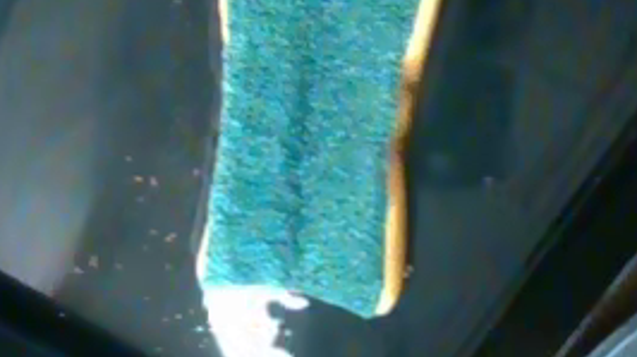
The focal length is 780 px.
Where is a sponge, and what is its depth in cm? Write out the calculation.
Pixel: (326, 5)
Opposite edges: (220, 112), (405, 137)
Size in pixels = √((405 - 220)² + (137 - 112)²) = 187 px
Actual size ≈ 4.8 cm
Depth = focal length × actual size / size in pixels = 780 × 4.8 / 187 = 20.0 cm
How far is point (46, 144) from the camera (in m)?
0.228
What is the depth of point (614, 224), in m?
0.203
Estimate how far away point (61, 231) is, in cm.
23.7
